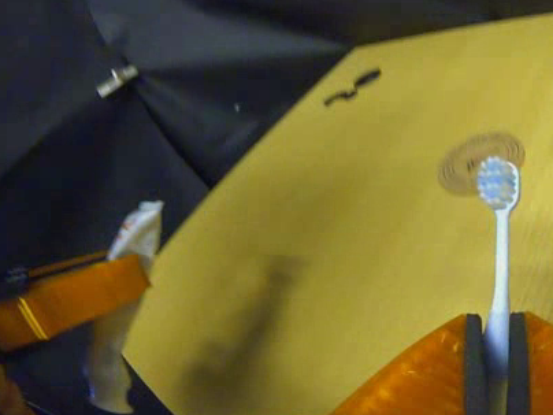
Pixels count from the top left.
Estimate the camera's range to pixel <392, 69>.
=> ~67.9 cm
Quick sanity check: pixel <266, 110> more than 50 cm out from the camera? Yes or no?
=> yes
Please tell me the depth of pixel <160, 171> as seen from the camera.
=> ~107.8 cm
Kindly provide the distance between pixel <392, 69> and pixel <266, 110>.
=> ~40.8 cm
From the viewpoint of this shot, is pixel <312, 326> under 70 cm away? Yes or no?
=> yes
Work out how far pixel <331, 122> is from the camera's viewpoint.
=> ~66.5 cm
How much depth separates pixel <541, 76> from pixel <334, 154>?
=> ~16.4 cm
